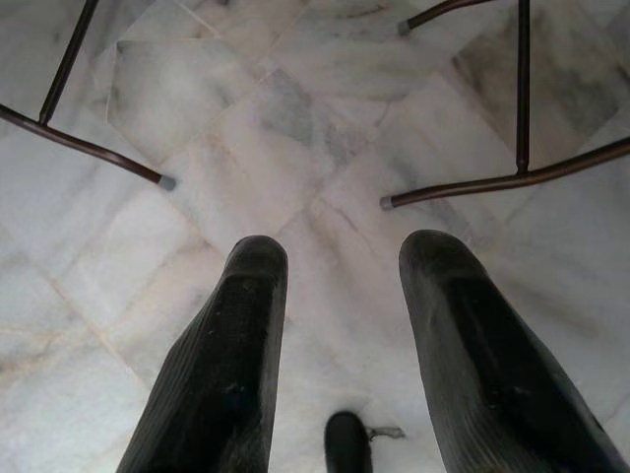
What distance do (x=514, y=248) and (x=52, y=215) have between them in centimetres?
89.5

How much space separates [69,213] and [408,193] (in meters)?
0.66

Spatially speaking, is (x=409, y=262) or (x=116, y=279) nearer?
(x=409, y=262)

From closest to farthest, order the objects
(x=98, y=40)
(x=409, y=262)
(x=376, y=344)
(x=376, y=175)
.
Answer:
(x=409, y=262), (x=376, y=344), (x=376, y=175), (x=98, y=40)

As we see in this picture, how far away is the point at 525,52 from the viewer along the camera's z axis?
2.363 feet

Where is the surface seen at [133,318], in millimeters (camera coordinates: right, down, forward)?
(-337, 148, 723)

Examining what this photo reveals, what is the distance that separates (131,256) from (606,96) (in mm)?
1024

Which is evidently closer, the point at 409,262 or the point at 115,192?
the point at 409,262

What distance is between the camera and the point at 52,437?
0.68m

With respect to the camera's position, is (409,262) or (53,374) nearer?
(409,262)

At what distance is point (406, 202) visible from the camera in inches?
27.90

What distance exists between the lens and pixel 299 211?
765 mm

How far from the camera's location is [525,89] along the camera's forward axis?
2.262ft

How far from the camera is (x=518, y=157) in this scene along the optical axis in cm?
63.3

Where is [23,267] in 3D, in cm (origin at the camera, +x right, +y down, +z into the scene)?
(-56.9, 5.8, 76.4)

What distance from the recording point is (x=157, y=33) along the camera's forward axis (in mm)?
907

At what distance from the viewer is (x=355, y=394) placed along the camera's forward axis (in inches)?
26.31

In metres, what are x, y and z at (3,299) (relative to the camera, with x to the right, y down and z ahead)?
(-0.593, 0.116, 0.748)

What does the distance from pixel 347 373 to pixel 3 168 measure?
32.20 inches

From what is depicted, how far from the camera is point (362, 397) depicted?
666 millimetres

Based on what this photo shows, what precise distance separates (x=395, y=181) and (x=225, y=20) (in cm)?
54.5

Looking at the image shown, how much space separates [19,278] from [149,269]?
10.01 inches

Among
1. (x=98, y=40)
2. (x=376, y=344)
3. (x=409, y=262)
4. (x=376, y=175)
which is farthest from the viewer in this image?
(x=98, y=40)
